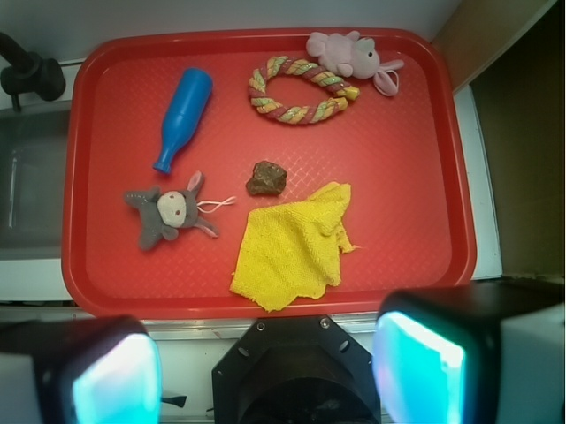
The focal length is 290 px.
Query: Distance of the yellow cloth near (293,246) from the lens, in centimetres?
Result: Roughly 26.7 centimetres.
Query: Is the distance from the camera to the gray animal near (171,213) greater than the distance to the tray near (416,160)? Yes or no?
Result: No.
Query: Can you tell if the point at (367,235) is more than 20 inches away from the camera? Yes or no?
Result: No.
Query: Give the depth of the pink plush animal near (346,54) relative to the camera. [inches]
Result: Roughly 11.2 inches.
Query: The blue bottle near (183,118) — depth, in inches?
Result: Roughly 10.4 inches.
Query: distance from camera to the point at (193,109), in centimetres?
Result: Roughly 26.9 centimetres.
